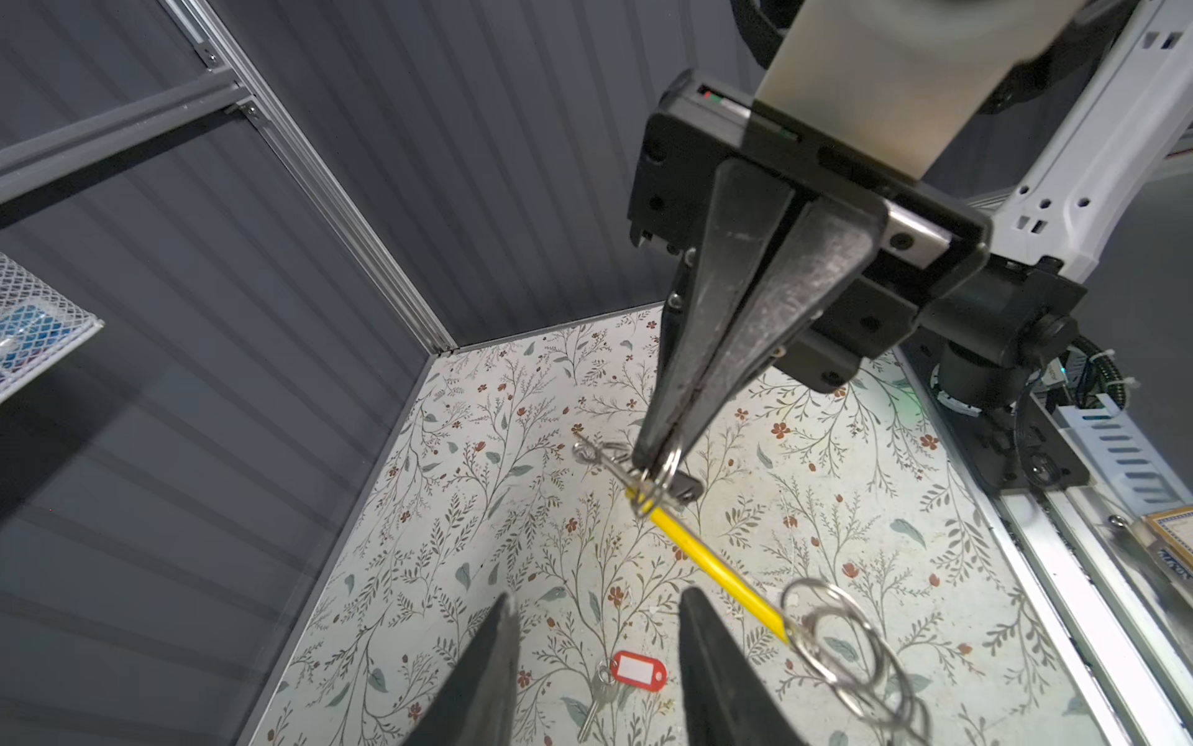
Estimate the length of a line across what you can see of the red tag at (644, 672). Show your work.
True size ~ 4.8 cm
Edge pixels: (611, 662), (667, 679)
Size in the image = sqrt((667 - 611)**2 + (679 - 662)**2) = 59 px
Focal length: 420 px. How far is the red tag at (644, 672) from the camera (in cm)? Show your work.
Depth = focal length * true size / size in the image = 420 * 4.8 / 59 = 34.2 cm
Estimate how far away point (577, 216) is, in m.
0.65
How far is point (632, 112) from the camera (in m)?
0.55
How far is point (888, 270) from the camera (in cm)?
13.4
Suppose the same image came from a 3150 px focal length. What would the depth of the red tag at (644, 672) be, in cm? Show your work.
Depth = focal length * true size / size in the image = 3150 * 4.8 / 59 = 256.3 cm
